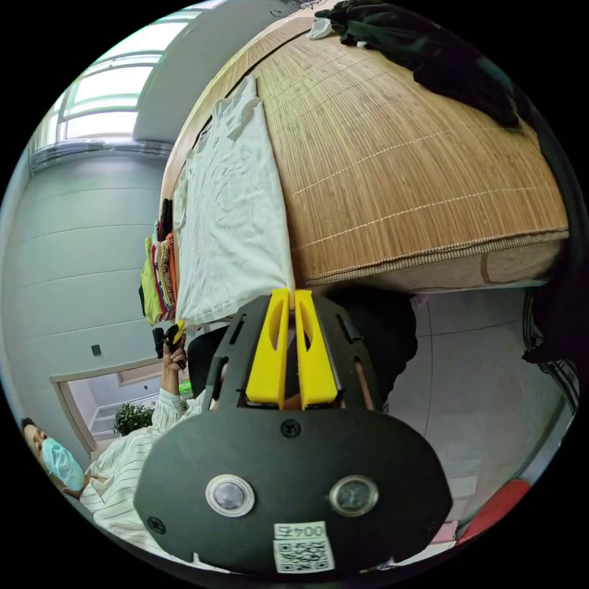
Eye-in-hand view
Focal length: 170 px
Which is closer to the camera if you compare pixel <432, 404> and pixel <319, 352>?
pixel <319, 352>
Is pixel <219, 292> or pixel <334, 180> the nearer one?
pixel <334, 180>
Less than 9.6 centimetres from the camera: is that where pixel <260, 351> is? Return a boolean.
true
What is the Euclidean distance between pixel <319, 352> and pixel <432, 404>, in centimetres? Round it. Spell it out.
one hundred six centimetres
